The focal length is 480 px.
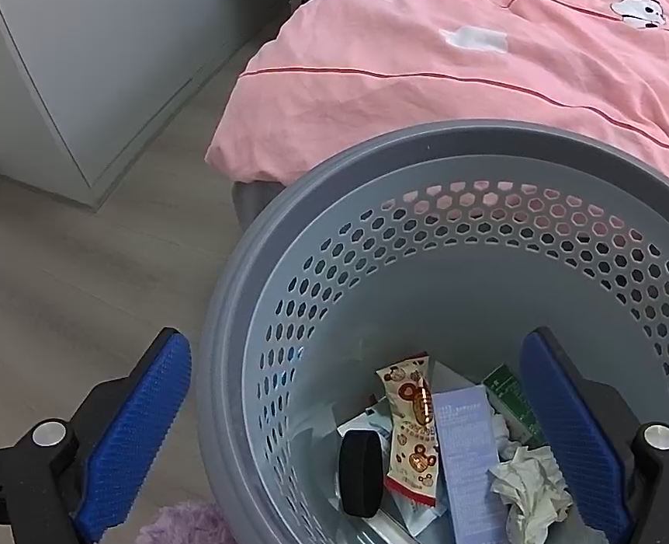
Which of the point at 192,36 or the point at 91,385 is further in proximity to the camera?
the point at 192,36

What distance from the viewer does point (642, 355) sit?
25.4cm

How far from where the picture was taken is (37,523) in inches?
2.19

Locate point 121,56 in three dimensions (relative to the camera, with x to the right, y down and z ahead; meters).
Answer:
(-0.565, -0.545, 1.065)

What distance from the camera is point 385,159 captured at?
9.40 inches

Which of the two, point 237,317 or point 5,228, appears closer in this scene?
point 237,317

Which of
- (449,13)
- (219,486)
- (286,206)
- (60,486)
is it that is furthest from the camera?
(449,13)

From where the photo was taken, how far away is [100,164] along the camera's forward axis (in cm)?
113.5

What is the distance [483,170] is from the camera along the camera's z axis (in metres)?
0.26

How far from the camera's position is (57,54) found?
87.2 cm

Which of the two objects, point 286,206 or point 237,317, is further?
point 286,206

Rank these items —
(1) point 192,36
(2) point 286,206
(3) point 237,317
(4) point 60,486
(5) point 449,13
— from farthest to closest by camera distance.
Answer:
1. (1) point 192,36
2. (5) point 449,13
3. (2) point 286,206
4. (3) point 237,317
5. (4) point 60,486

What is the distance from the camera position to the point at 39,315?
0.99 metres

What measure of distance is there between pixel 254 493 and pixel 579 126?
40.4 centimetres

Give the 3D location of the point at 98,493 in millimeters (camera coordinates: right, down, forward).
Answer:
(-41, 40, 70)

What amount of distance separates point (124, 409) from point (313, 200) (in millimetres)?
153

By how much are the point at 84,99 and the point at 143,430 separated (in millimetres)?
1170

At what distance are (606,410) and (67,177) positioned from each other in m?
1.29

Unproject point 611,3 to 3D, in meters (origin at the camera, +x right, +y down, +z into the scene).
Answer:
(0.394, -0.371, 0.513)

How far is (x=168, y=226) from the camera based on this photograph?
110.6 centimetres

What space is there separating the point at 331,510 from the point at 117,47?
116.4cm

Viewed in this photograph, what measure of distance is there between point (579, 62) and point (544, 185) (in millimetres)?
272

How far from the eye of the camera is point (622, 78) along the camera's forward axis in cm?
40.8
